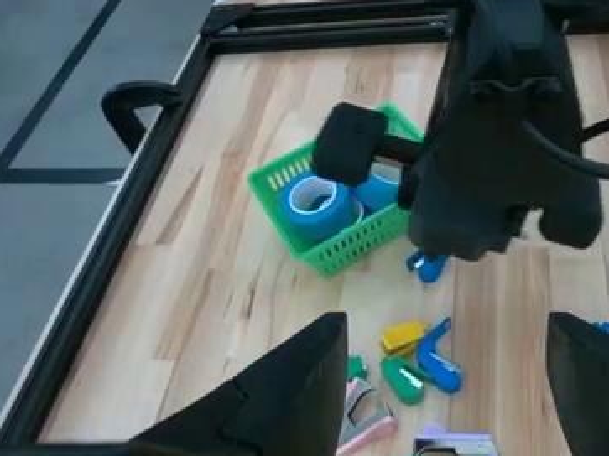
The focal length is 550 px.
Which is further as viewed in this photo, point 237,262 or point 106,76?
point 106,76

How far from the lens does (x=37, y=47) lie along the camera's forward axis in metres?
2.649

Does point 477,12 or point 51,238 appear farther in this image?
point 51,238

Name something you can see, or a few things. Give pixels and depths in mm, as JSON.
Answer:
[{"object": "green bin", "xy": [339, 200], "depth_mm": 464}]

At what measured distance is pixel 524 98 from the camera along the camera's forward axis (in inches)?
7.83

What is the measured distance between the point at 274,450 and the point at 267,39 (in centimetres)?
69.4

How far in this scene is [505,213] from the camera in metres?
0.263

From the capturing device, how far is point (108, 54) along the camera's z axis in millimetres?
2465

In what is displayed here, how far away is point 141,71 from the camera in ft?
7.643

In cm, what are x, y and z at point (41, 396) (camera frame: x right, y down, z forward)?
(-20.9, 13.7, 47.8)

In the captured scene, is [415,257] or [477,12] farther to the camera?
[415,257]

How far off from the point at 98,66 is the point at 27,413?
2.209 metres

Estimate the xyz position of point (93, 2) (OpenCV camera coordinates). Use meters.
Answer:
(-0.978, -1.066, 2.790)

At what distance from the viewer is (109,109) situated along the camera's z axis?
2.211 ft

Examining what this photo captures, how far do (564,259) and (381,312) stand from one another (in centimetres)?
16.0

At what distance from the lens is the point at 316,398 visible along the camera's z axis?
3.10 inches

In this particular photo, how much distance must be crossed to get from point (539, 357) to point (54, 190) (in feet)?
6.351

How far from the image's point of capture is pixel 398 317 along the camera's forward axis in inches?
17.26
